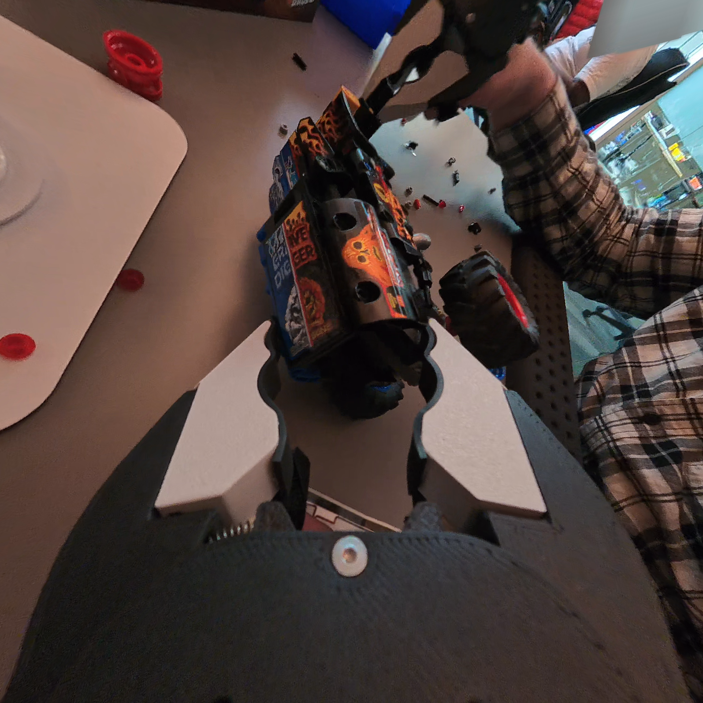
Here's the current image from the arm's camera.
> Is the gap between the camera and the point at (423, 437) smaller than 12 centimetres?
Yep.
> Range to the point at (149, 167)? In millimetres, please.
185 millimetres.
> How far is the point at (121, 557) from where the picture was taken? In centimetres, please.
5.2 centimetres.
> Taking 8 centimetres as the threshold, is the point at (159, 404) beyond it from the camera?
Yep.
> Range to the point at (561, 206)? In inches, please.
15.5 inches.
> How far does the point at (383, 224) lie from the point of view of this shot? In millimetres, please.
139 millimetres.
